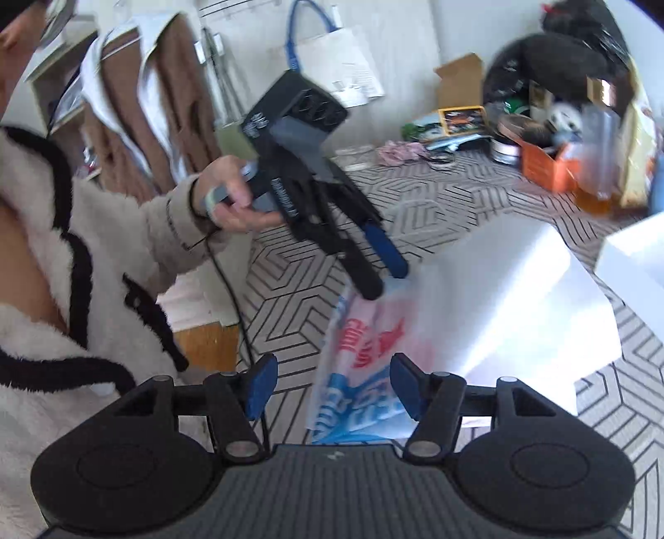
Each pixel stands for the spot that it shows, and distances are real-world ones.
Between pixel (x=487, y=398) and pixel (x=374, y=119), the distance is 106.1 cm.
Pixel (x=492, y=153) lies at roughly 46.1 cm from the camera.
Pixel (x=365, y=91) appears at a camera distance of 80.7 cm.
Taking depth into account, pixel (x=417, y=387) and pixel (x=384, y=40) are 112.0 cm apart.
